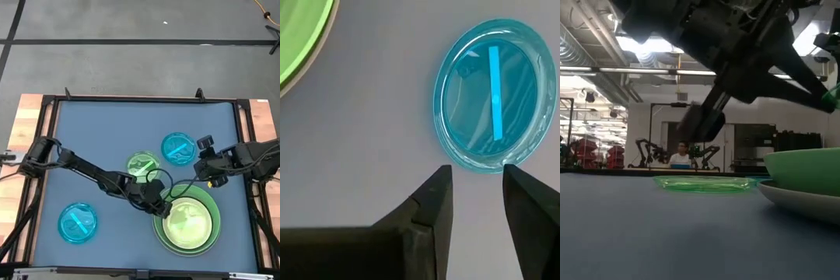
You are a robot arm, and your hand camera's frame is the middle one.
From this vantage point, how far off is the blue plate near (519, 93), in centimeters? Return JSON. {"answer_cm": 27.1}
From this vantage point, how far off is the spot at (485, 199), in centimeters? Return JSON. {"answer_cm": 29.0}
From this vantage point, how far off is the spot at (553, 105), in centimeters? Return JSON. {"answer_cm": 28.7}
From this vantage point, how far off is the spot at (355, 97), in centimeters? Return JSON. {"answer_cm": 20.9}
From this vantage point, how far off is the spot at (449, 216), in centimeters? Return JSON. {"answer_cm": 8.9}
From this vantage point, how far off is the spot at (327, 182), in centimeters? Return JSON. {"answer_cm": 21.7}
